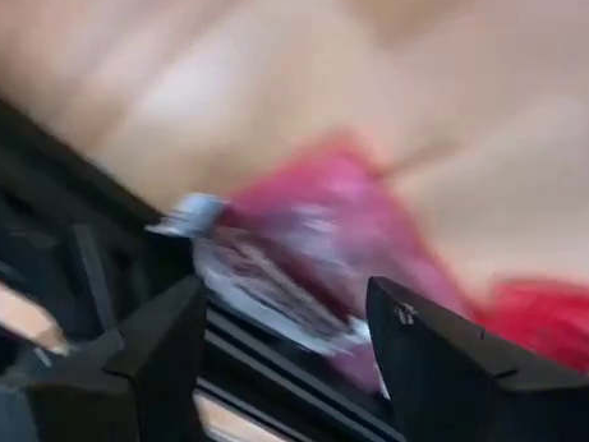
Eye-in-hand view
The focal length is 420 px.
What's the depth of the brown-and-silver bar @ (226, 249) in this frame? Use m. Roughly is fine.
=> 0.13 m
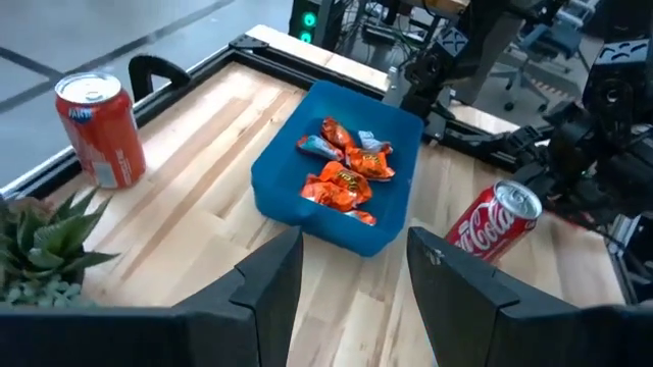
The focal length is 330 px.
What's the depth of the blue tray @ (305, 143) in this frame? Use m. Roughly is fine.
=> 0.51 m
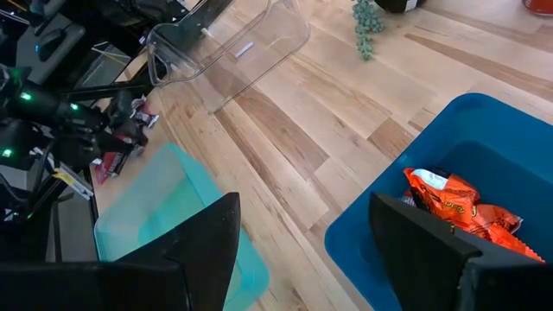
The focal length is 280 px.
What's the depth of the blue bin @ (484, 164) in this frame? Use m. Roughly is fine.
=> 0.27 m
